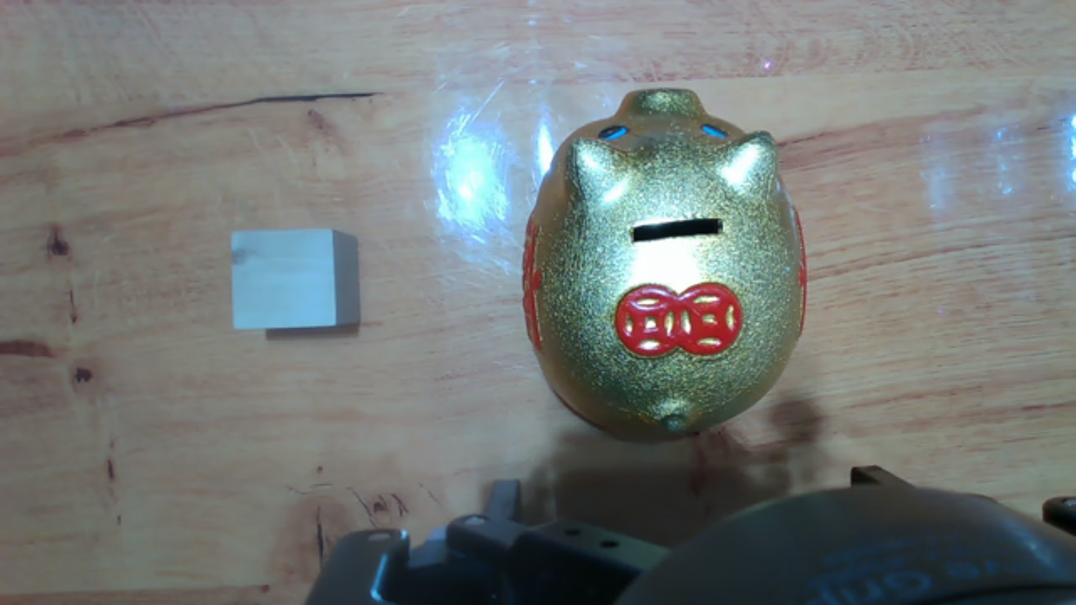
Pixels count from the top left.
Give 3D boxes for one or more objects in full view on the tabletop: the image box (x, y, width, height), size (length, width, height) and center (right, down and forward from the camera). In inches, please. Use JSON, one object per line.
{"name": "gold piggy bank", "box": [523, 89, 282, 351], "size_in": [5.6, 5.0, 4.9], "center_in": [2.0, -0.6, 14.3]}
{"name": "white cube", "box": [232, 229, 128, 100], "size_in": [2.2, 1.9, 1.9], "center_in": [-4.9, -0.5, 15.9]}

